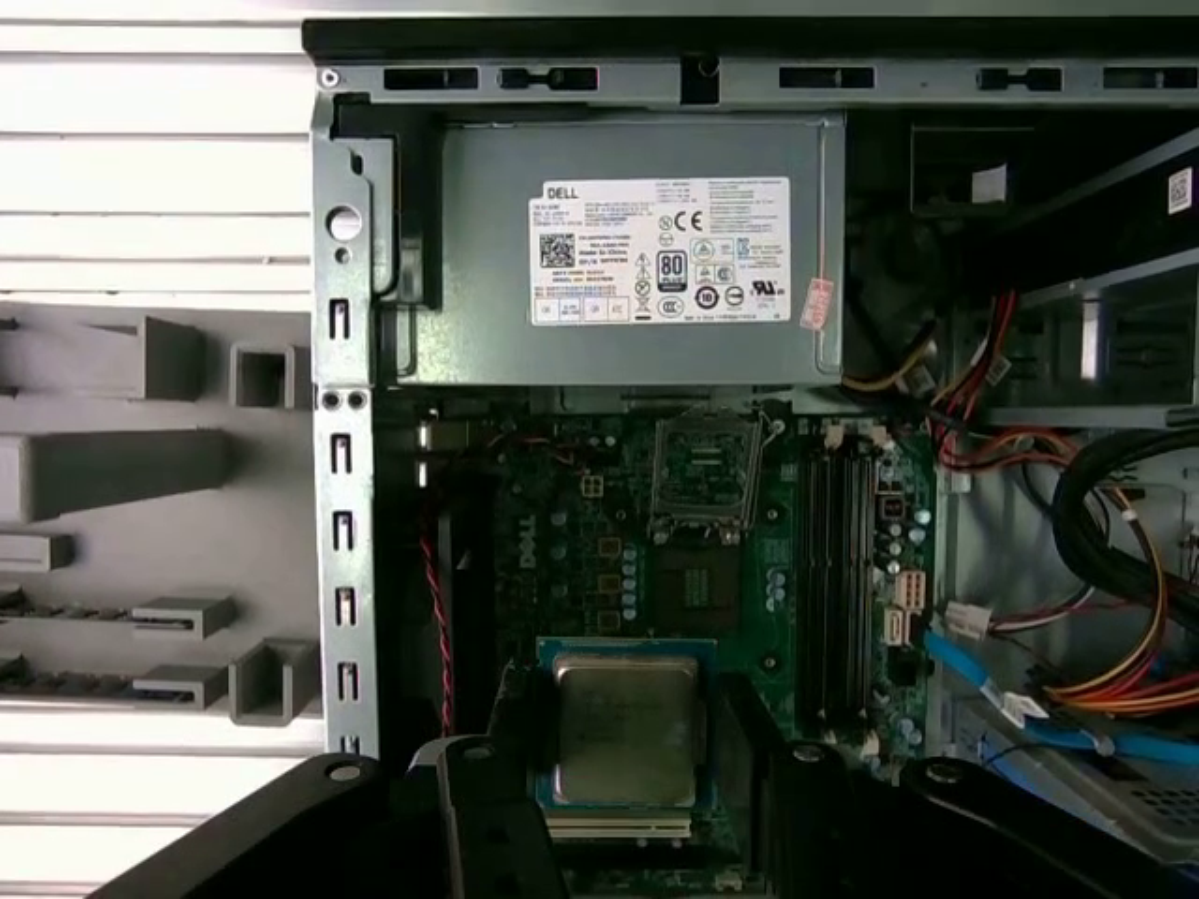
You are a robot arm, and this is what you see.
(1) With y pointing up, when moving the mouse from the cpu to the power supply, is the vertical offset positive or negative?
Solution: positive
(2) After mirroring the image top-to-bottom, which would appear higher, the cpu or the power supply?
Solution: the cpu
